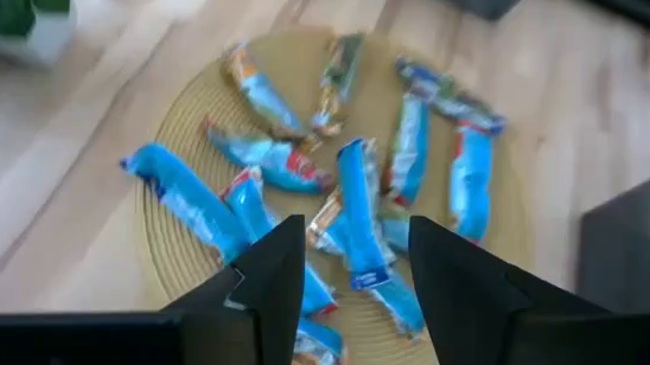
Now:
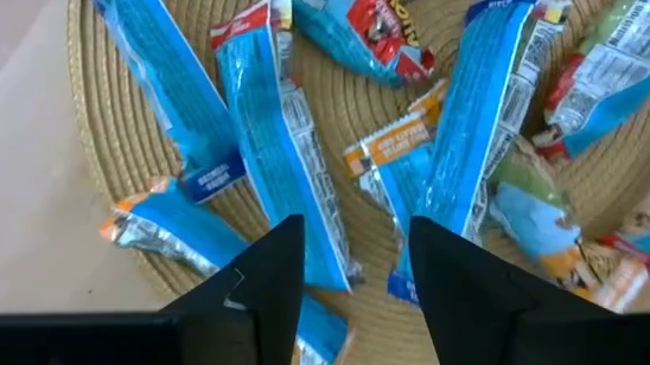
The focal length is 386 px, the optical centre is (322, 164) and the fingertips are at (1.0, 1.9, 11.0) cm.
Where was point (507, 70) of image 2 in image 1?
[361, 166]
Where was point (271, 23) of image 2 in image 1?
[252, 176]
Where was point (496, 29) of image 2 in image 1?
[351, 155]
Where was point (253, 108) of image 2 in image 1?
[253, 217]
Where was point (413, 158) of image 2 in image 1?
[339, 221]
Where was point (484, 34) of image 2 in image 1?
[347, 159]
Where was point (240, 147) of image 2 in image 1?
[250, 239]
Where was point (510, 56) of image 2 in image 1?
[360, 161]
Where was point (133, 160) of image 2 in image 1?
[182, 278]
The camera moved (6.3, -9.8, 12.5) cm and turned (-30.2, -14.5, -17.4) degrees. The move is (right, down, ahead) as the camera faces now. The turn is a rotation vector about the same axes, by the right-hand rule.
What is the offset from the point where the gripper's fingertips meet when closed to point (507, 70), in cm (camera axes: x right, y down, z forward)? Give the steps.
Same point in image 1: (361, 166)
Lens distortion: small
With the camera's turn undone = (361, 166) rotated by (30.2, 14.5, 17.4) degrees = (512, -30)
Parallax in y = -30 - 70 = -100 px
Pixels from centre = -30 - 164 = -194 px
Depth = (focal length * move down - pixels from centre * move ahead) / parallax = (386 * (-9.8) - (-194) * 12.5) / (-100) = (-3782.8 - (-2425)) / (-100) = -1357.8 / (-100) = 13.6 cm
Right of the camera = (x - centre x) * depth / focal length = (507 - 322) * 13.6 / 386 = 6.5 cm
Down from the camera = (y - centre y) * depth / focal length = (70 - 164) * 13.6 / 386 = -3.3 cm
Offset = (right, down, depth) - fingertips = (6.5, -3.3, 13.6) - (1.0, 1.9, 11.0) = (5.5, -5.2, 2.6) cm
Between the fingers? no
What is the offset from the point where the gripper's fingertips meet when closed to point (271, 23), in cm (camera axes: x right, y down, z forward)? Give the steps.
Same point in image 1: (252, 176)
Lens distortion: small
With the camera's turn undone = (252, 176) rotated by (30.2, 14.5, 17.4) degrees = (382, -51)
Parallax in x = 382 - 271 = 111 px
Pixels from centre = 382 - 322 = 60 px
Depth = (focal length * move right - pixels from centre * move ahead) / parallax = (386 * 6.3 - 60 * 12.5) / 111 = (2431.8 - 750) / 111 = 1681.8 / 111 = 15.2 cm
Right of the camera = (x - centre x) * depth / focal length = (271 - 322) * 15.2 / 386 = -2.0 cm
Down from the camera = (y - centre y) * depth / focal length = (23 - 164) * 15.2 / 386 = -5.6 cm
Offset = (right, down, depth) - fingertips = (-2.0, -5.6, 15.2) - (1.0, 1.9, 11.0) = (-3.0, -7.5, 4.2) cm
Between the fingers? no
